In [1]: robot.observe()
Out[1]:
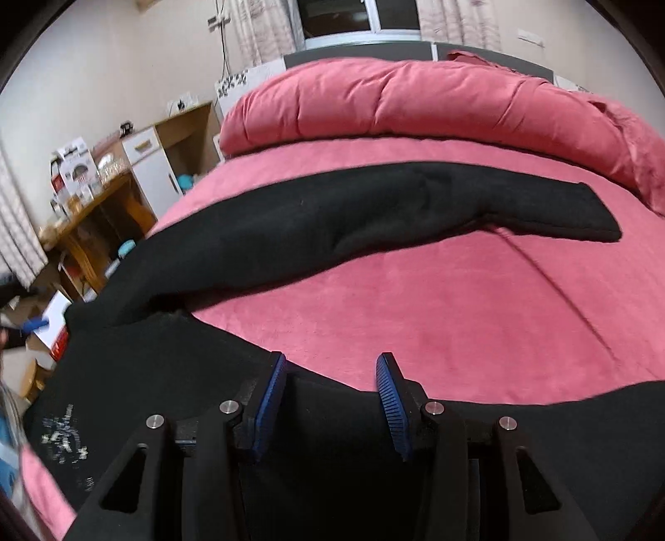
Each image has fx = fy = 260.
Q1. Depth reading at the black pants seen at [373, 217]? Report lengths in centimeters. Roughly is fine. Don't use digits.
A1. twenty-two centimetres

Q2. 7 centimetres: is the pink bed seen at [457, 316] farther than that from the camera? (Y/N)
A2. Y

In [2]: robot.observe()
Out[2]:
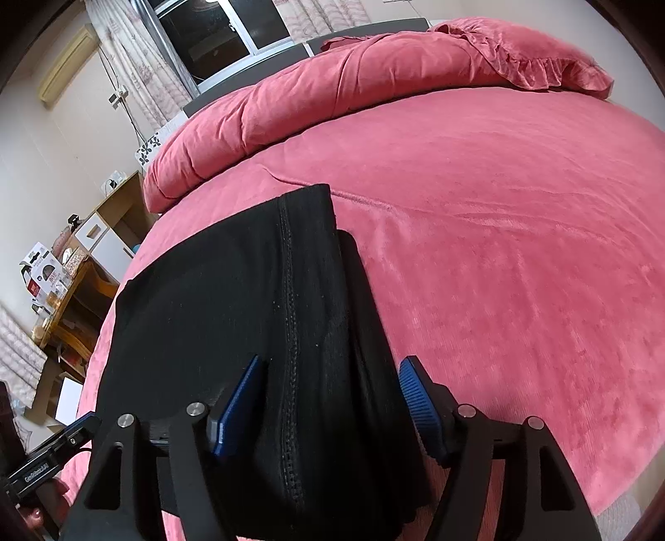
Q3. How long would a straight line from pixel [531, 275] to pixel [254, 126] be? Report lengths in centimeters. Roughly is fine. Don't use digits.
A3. sixty-five centimetres

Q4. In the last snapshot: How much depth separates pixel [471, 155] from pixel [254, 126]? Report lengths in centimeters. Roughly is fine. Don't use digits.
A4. thirty centimetres

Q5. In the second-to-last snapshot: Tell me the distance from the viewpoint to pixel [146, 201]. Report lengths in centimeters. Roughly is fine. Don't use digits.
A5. one hundred eleven centimetres

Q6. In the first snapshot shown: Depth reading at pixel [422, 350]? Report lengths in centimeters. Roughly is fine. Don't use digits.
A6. fifteen centimetres

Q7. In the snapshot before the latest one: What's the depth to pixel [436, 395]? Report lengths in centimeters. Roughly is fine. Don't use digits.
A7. thirteen centimetres

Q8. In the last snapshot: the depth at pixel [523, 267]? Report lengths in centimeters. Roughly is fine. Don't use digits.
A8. fourteen centimetres

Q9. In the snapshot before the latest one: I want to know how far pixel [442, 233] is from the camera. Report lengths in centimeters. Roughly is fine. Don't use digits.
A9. twenty-one centimetres

